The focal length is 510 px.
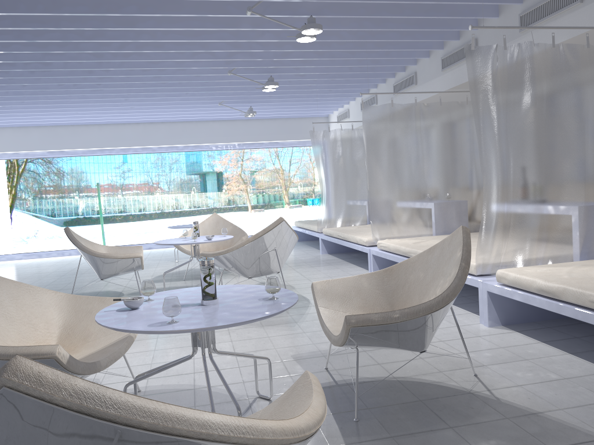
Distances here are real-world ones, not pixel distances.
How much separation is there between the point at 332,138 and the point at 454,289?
579cm

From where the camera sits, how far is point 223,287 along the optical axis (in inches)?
97.9

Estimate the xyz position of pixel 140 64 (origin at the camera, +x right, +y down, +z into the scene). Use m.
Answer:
(-1.75, -1.78, 5.77)

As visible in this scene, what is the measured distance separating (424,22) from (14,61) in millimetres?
4098

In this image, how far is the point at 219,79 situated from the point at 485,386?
5.31m

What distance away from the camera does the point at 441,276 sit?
2.49 m

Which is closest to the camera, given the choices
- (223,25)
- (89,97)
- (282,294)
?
(282,294)

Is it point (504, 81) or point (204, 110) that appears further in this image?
point (204, 110)

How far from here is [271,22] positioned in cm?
466

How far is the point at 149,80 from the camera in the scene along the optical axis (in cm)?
647

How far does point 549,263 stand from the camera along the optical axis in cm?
356

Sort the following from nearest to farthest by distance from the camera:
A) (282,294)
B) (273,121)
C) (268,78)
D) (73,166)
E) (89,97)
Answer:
(282,294) < (268,78) < (89,97) < (273,121) < (73,166)

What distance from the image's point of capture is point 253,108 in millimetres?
9184

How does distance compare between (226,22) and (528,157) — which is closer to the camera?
(528,157)

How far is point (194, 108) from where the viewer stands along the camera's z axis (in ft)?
28.3

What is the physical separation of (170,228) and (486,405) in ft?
20.6

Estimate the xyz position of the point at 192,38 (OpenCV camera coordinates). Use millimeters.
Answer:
(-984, -1740, 4859)

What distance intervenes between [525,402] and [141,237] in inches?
412

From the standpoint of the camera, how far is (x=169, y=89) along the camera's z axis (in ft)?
23.6

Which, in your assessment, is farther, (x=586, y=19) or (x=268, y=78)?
(x=268, y=78)

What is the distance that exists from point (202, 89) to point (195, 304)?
18.6 feet

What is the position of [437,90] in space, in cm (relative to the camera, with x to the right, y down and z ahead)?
(163, -154, 596)

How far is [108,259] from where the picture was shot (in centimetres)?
490
